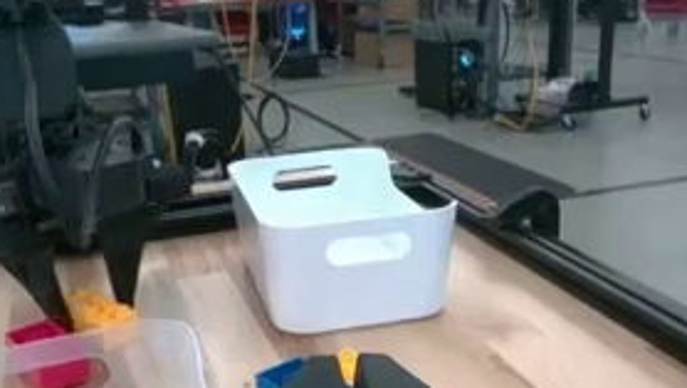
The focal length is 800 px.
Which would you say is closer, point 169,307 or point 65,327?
point 65,327

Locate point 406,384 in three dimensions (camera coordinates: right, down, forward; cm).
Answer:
(0.7, 2.3, 9.4)

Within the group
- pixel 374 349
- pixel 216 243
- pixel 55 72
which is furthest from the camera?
pixel 216 243

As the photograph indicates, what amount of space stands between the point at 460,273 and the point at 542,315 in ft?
0.309

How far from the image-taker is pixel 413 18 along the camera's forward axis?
16.401 feet

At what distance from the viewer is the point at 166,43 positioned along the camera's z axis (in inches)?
52.82

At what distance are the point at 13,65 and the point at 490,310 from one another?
35.4 cm

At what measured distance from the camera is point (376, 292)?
561mm

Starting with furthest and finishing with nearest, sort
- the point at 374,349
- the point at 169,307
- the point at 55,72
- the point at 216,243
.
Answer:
the point at 216,243 → the point at 169,307 → the point at 374,349 → the point at 55,72

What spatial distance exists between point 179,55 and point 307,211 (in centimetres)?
71.9

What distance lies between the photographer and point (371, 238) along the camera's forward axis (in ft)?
1.823

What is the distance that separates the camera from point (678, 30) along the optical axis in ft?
18.103

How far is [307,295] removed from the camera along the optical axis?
547mm

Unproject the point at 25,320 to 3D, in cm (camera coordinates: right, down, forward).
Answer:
(-23.1, 9.1, 55.9)

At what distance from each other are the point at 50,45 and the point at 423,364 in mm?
294

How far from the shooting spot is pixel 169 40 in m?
1.356

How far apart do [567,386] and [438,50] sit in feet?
14.652

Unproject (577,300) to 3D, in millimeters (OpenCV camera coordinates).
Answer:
(166, 78, 591)

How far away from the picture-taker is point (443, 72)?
4835mm

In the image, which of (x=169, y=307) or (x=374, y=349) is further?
(x=169, y=307)

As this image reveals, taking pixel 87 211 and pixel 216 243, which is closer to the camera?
pixel 87 211

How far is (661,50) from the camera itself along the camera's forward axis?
550.2 centimetres

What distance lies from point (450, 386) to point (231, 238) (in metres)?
0.333
